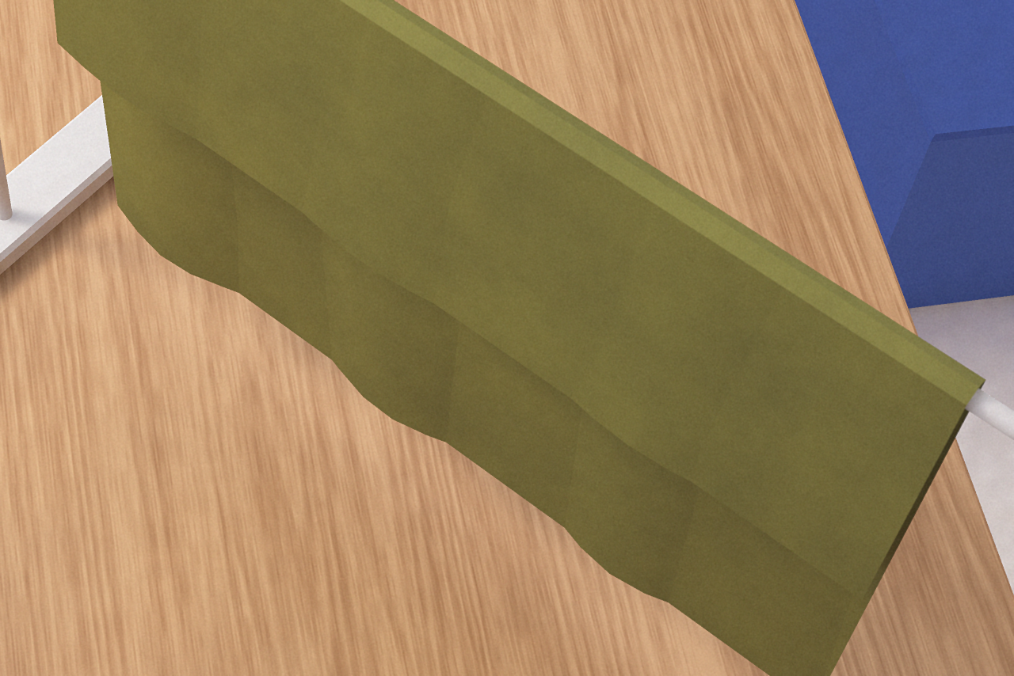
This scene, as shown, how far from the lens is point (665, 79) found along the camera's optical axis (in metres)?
1.001

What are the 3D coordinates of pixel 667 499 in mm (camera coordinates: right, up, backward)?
(55, -55, -735)

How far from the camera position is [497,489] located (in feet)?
2.859

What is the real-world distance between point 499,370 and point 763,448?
0.445 ft

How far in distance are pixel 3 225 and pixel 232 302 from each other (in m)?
0.102

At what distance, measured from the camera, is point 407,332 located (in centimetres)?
77.0

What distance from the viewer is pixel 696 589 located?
0.771 m

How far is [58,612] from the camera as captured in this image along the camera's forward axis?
0.823m

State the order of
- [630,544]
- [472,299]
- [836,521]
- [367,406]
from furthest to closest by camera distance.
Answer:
[367,406]
[630,544]
[472,299]
[836,521]

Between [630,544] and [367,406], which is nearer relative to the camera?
[630,544]

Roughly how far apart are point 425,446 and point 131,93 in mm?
212

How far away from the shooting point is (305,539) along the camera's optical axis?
0.851m

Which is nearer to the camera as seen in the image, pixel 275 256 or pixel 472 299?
pixel 472 299

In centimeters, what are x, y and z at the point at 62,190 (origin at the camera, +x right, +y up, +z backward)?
(-19.1, 6.3, -91.8)

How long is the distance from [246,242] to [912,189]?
932 millimetres

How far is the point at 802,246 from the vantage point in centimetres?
95.5

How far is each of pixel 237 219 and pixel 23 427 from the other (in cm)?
13.8

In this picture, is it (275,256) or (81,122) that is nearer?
(275,256)

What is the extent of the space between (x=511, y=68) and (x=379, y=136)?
0.338 meters

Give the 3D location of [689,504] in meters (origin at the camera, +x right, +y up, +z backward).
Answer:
(0.062, -0.057, -0.731)

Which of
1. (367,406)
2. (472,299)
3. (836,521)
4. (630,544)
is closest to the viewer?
(836,521)

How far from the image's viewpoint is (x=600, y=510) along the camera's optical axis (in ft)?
2.526

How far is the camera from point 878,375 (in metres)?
0.591
